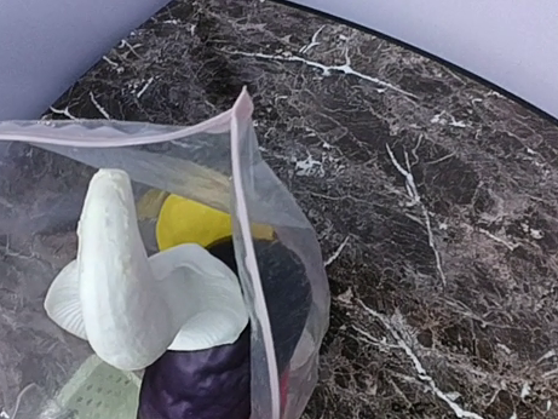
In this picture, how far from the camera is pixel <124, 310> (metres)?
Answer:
It's about 0.106 metres away.
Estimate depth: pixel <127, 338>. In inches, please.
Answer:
Roughly 4.2 inches from the viewpoint.
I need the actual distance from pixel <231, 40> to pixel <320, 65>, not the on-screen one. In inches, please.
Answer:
approx 5.6 inches
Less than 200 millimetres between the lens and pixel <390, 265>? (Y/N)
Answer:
N
